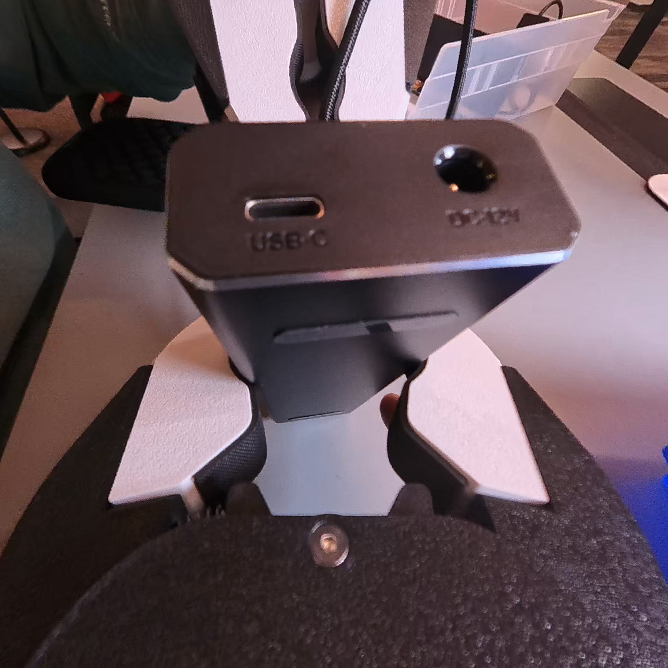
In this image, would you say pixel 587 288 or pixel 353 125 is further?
pixel 587 288

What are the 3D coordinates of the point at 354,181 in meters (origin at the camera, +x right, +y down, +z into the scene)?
(0.002, -0.018, 0.038)

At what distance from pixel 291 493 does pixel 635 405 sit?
8.60 inches

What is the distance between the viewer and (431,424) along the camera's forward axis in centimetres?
7.4

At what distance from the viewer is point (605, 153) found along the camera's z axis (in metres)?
0.371

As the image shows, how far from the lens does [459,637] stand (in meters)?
0.043

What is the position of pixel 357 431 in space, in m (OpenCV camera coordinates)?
(0.014, 0.056, 0.194)

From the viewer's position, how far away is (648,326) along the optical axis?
24.4 cm

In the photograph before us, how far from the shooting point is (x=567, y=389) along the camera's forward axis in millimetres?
215

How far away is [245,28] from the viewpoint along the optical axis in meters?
0.098

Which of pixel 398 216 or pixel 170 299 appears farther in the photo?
pixel 170 299

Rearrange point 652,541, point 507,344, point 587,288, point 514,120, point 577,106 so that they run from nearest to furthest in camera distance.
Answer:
point 652,541 < point 507,344 < point 587,288 < point 514,120 < point 577,106

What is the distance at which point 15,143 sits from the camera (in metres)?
1.547

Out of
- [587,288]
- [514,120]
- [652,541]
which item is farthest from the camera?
[514,120]

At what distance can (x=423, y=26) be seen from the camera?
103 millimetres

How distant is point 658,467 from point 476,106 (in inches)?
14.13

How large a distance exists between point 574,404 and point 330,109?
0.219 meters

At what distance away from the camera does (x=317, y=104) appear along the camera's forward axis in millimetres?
150

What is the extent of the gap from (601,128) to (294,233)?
1.853 ft

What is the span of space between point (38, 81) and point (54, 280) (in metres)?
0.159

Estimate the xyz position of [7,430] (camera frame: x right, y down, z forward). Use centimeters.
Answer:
(-19.0, 5.6, 19.1)

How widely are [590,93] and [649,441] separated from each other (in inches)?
20.59
